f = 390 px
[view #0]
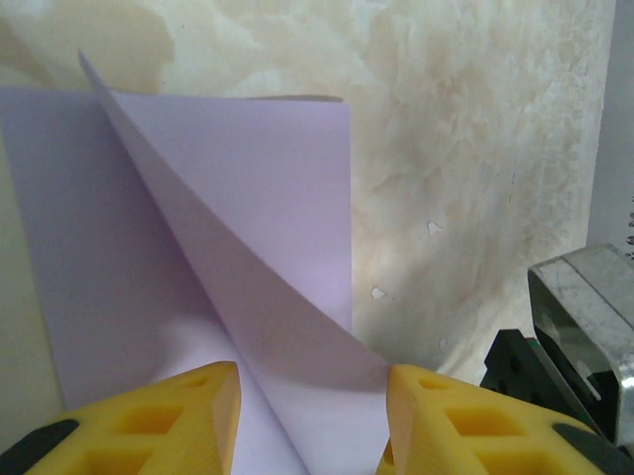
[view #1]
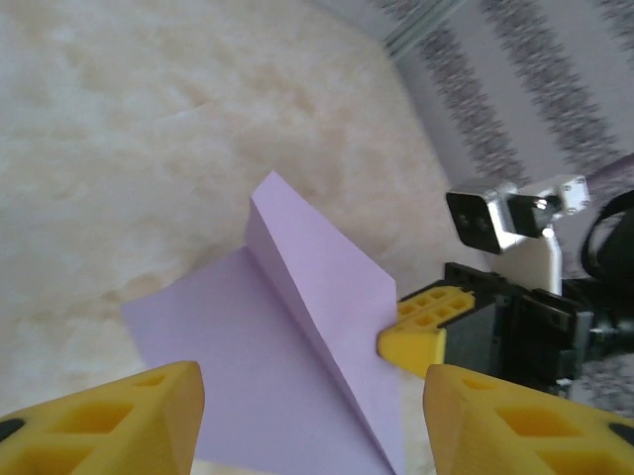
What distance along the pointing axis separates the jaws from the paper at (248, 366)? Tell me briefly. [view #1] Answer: 13.3 cm in the pointing direction.
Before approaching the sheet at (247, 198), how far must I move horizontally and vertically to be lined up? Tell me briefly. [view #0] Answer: Roughly 1.9 cm left and 3.4 cm up.
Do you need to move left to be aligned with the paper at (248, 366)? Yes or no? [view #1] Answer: yes
